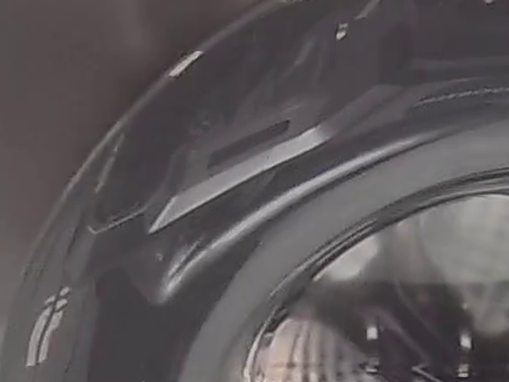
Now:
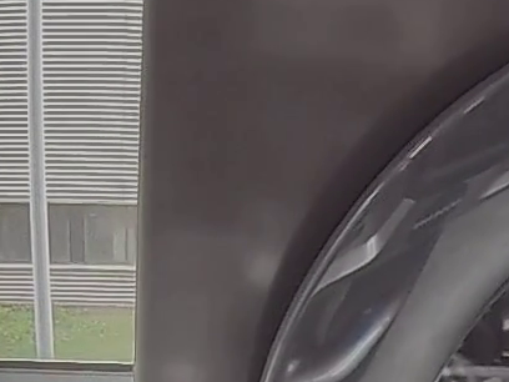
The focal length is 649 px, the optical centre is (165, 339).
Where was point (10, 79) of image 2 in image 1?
out of view
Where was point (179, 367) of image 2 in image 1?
out of view
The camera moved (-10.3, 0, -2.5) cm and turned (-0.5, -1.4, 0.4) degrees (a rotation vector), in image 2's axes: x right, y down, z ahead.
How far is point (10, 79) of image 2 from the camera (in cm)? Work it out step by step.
Match in image 1: out of view, so can't triangulate
Depth: about 97.3 cm
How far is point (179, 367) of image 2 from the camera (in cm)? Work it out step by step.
Match in image 1: out of view, so can't triangulate
Depth: about 33.0 cm
